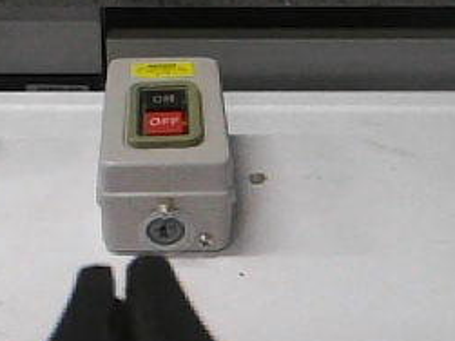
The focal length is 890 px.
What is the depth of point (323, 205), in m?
0.427
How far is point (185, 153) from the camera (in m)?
0.380
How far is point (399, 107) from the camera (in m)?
0.506
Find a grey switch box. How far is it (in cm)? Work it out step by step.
Pixel: (165, 153)
Edge pixels: (99, 157), (233, 154)
Apparent size = √((233 - 99)² + (157 - 154)²) = 134 px
Actual size ≈ 5.7 cm
Distance from the camera = focal length × actual size / apparent size = 890 × 5.7 / 134 = 37.9 cm
